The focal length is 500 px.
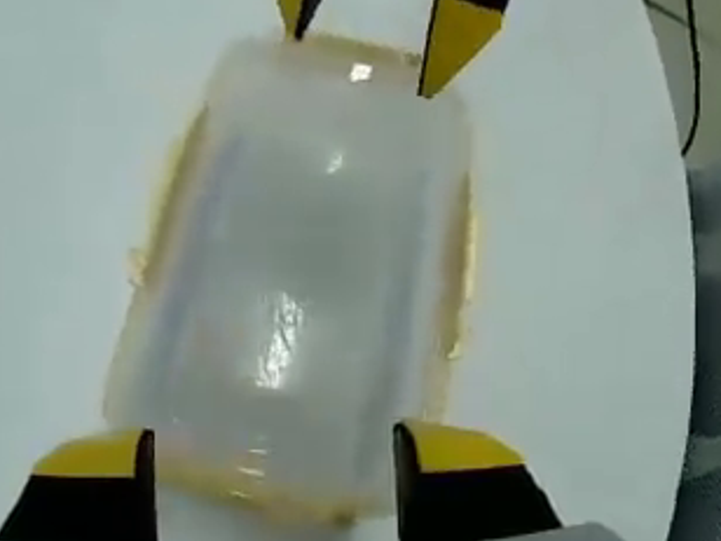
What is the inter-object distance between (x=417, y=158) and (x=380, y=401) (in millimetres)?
130

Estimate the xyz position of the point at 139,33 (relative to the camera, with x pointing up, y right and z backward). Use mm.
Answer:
(143, -132, -255)

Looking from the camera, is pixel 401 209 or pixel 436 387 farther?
pixel 401 209

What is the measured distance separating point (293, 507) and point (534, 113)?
0.868ft

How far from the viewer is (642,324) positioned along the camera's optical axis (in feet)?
0.885

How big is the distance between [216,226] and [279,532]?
0.150 m

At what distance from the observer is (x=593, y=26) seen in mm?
341

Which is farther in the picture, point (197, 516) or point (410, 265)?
point (410, 265)

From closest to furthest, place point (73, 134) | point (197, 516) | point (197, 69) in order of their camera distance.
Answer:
point (197, 516), point (73, 134), point (197, 69)

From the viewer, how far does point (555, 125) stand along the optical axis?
29.7cm

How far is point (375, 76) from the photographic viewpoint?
0.914ft

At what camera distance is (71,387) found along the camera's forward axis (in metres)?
0.197

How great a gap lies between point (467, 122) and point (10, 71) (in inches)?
11.23

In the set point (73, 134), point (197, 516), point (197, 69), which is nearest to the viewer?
point (197, 516)

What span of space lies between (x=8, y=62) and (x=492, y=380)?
33.9 centimetres

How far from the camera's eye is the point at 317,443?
216 mm

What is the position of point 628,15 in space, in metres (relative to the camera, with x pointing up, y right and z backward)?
(0.216, 0.257, -0.361)

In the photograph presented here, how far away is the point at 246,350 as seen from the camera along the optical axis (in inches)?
8.69

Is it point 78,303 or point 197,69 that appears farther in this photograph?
point 197,69

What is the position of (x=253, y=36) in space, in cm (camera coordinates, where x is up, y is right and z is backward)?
(14.0, -6.2, -27.0)

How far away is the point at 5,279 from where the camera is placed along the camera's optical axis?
20.1 cm

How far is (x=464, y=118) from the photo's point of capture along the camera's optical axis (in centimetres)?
28.2

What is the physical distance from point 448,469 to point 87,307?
0.188m
